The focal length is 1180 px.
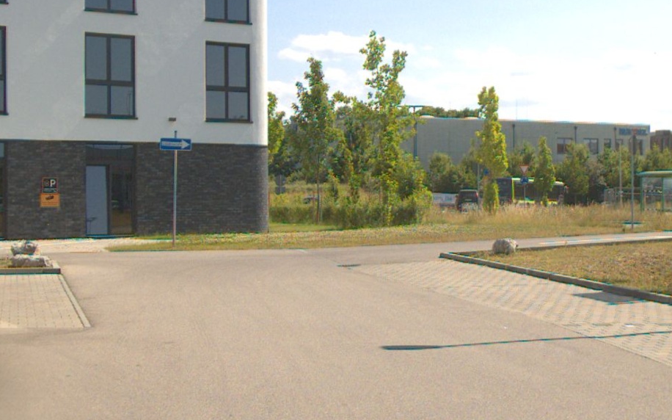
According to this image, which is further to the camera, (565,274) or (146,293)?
(565,274)

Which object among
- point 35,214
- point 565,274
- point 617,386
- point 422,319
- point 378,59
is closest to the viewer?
point 617,386

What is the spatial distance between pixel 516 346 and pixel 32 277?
11.9 meters

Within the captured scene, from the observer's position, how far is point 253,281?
2067 centimetres

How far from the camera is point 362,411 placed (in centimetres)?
816

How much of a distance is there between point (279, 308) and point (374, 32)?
29031 millimetres

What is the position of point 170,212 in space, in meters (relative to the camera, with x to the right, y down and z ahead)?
(-5.35, 0.08, 38.67)

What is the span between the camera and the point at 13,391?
8920 mm

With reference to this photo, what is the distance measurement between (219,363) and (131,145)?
28.3 meters

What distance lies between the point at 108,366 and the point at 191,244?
23373 mm

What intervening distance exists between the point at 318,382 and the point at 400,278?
40.7 ft

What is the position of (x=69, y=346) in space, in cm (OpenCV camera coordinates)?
(-257, 125, 1163)

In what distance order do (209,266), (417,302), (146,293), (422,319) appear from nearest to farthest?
1. (422,319)
2. (417,302)
3. (146,293)
4. (209,266)

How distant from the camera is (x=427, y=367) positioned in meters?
10.4

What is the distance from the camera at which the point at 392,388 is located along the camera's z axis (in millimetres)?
9290

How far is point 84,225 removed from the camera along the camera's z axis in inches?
1462

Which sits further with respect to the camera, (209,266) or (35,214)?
(35,214)

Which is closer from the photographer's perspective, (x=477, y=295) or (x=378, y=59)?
(x=477, y=295)

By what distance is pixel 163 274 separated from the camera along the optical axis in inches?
873

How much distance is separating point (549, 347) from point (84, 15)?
28115 millimetres

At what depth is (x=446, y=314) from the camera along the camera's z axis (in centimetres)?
1493

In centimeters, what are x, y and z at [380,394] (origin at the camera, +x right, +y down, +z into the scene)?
(33, 133, 899)

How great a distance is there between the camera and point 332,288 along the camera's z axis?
63.3ft
